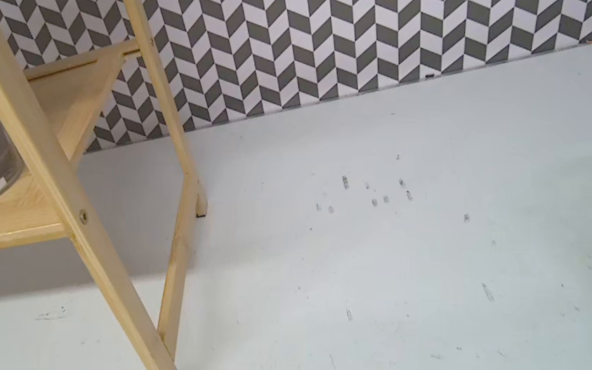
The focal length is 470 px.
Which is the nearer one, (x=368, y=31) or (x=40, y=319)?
(x=40, y=319)

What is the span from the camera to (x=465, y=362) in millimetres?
335

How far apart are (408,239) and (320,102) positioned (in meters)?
0.294

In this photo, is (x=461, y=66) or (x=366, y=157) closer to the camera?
(x=366, y=157)

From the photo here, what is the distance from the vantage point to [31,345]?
36.5 centimetres

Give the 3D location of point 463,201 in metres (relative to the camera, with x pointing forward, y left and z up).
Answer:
(0.456, -0.137, -0.015)

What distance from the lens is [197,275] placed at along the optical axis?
0.413 meters

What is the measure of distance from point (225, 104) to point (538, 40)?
1.238ft

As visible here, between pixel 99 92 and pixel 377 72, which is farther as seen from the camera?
pixel 377 72

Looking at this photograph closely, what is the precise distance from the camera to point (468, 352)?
1.118ft

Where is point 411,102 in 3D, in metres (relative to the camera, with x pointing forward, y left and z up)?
(0.595, -0.123, 0.085)

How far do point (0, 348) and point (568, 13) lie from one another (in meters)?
0.699

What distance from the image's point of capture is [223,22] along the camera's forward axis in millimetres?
601

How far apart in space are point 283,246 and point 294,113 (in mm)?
224

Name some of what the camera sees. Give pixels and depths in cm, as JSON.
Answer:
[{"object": "white table", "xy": [386, 352], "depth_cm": 34.4}]

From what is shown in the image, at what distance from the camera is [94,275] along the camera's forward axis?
23.0 cm

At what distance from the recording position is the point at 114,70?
1.165 ft

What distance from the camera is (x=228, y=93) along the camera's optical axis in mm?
652
